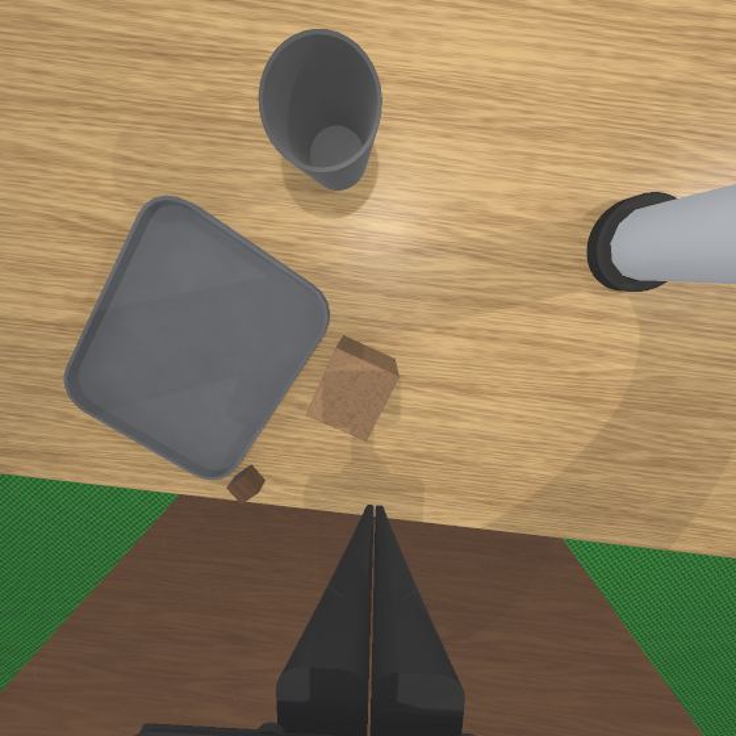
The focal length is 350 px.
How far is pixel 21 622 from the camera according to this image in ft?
5.163

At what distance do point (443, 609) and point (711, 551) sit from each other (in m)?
0.447

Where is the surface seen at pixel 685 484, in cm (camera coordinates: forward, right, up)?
(41.5, 37.4, -13.7)

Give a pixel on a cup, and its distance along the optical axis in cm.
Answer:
(322, 105), 29.5 cm

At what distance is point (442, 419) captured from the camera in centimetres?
40.1

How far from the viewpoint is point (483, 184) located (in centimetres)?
34.0

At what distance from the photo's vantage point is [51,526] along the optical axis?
56.80 inches

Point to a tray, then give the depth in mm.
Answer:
(193, 339), 382 mm

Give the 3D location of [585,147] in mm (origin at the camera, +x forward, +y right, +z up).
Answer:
(331, 204, 207)

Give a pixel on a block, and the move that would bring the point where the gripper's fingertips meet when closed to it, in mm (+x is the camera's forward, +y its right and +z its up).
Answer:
(246, 484), offset (260, -140, -72)

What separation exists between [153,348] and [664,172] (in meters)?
0.545

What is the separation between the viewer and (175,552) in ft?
2.440

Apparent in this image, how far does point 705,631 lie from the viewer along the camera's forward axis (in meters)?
1.501

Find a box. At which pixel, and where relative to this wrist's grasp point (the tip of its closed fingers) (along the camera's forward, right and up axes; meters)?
(354, 388), offset (0.180, -0.015, 0.041)

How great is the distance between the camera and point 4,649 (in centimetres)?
161.7

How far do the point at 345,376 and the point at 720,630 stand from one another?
7.297 feet

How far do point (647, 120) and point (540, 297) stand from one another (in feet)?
0.585

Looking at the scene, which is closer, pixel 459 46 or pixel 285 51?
pixel 285 51

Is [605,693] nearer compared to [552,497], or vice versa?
[552,497]

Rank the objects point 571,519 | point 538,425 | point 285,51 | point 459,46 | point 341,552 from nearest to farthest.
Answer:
point 285,51
point 459,46
point 538,425
point 571,519
point 341,552

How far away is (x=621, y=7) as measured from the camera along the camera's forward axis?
0.996ft
